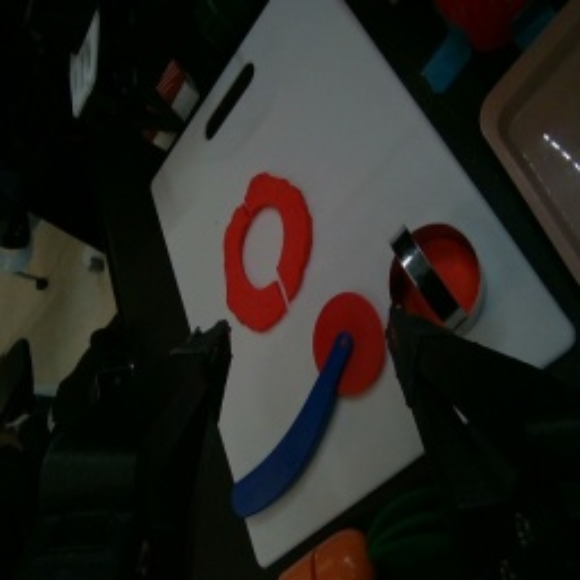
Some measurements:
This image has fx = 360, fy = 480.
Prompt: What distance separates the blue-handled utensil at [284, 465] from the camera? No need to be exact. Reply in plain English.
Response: Around 11 inches.

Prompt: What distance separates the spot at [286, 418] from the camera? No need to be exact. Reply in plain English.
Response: Around 12 inches.

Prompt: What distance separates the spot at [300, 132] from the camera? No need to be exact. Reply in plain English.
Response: Around 13 inches.

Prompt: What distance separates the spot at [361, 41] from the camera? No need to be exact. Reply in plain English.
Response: Around 12 inches.

